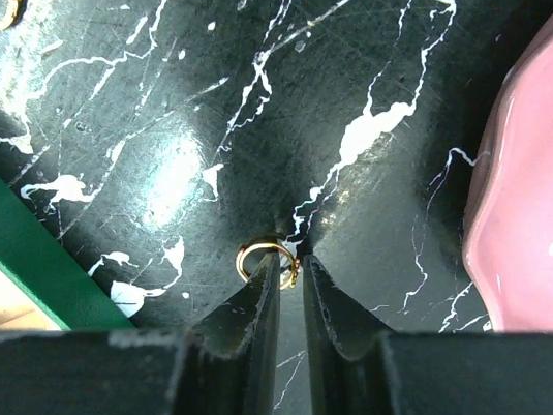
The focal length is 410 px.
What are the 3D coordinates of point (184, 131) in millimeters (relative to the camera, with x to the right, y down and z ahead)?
(-29, -23, 128)

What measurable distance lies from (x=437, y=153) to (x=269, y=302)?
7.8 cm

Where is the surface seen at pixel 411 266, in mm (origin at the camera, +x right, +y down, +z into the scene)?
(53, 23, 157)

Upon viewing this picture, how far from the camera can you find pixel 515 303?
151 millimetres

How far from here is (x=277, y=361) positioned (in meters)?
0.18

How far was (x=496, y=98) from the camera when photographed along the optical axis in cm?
11.7

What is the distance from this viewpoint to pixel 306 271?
0.14 meters

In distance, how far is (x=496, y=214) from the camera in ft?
0.43

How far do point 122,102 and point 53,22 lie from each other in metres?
0.03

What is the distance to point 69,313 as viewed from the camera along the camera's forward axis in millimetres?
135

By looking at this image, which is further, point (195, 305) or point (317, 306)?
point (195, 305)

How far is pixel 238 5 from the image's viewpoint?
112 mm

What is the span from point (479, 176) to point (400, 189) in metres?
0.03

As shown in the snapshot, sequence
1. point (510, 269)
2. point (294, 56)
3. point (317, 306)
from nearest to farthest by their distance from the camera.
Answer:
point (317, 306)
point (294, 56)
point (510, 269)

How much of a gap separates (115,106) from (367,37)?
0.254 feet

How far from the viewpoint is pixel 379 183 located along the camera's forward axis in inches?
5.48

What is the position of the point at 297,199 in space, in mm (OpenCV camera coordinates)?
(7, -3, 140)

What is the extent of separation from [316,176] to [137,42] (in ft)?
0.22

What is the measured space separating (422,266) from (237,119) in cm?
9.2

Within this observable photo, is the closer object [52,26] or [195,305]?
[52,26]

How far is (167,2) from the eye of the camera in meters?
0.11

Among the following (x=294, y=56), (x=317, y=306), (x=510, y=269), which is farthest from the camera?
(x=510, y=269)

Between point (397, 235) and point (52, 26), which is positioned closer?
point (52, 26)
